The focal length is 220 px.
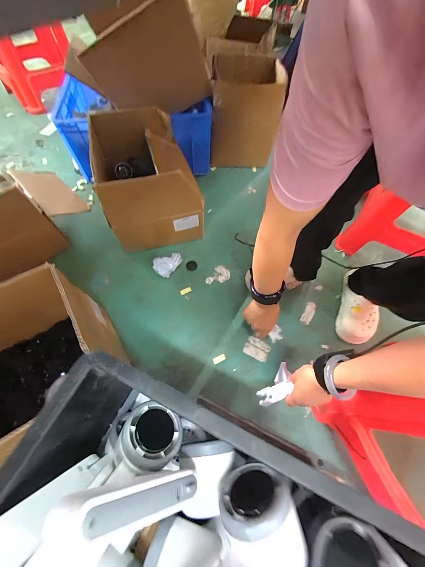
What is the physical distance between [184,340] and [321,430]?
43.3 centimetres

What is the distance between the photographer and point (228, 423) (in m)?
0.192

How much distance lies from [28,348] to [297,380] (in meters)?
0.624

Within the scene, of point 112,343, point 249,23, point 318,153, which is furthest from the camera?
point 249,23

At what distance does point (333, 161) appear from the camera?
0.202 meters

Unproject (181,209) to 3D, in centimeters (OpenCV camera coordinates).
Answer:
(-9.4, -22.2, 66.4)

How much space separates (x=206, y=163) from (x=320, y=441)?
103.6cm

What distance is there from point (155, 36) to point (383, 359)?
42.34 inches

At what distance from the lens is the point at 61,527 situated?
12.8cm

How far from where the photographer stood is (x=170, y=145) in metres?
0.833

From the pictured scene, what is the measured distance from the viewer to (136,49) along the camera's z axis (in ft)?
2.386

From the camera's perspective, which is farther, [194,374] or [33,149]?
[33,149]

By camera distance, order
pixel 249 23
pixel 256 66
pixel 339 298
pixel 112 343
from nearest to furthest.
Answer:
pixel 112 343 < pixel 339 298 < pixel 256 66 < pixel 249 23

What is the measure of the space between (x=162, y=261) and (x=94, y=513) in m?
0.618

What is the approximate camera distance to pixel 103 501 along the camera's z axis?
13.6 centimetres

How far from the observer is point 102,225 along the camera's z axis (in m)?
0.784

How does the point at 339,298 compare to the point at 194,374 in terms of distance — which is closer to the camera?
the point at 194,374

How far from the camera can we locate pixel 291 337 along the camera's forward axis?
65.4cm

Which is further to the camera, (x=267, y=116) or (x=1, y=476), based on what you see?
(x=267, y=116)

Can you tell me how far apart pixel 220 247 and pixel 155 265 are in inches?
9.97

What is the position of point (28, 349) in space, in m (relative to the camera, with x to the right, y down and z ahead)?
(-0.446, 0.161, 0.534)

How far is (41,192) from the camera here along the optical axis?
27.92 inches

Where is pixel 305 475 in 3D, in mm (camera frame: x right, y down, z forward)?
(74, 154, 177)
